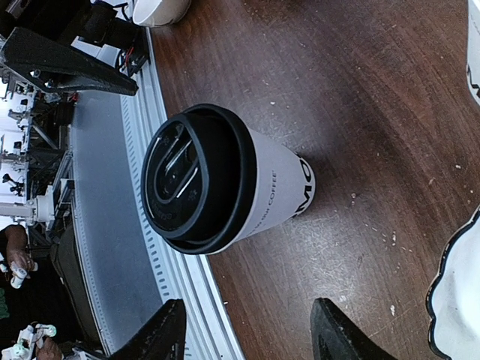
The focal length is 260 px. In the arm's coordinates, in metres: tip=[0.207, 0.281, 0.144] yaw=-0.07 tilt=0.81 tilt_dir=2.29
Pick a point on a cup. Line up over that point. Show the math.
Cup: at (162, 10)
Where the gripper would land: (343, 256)
Error right in the image ≈ -0.210 m
Error up in the image ≈ 0.338 m
Image right, in the arm's axes = (cos(yaw), sin(yaw)) = (cos(-0.07), sin(-0.07)) = (0.998, -0.070)
Image up, in the arm's axes = (-sin(yaw), cos(yaw)) = (0.070, 0.998)
Move = error right * image right + error up * image up = -0.210 * (0.998, -0.070) + 0.338 * (0.070, 0.998) = (-0.186, 0.352) m
Target = tip + move = (0.207, 0.281) + (-0.186, 0.352) = (0.021, 0.633) m
Length of the move = sqrt((-0.186)^2 + 0.352^2) = 0.398 m
Lined up before moving (within 0.02 m)? 0.398 >= 0.02, so no
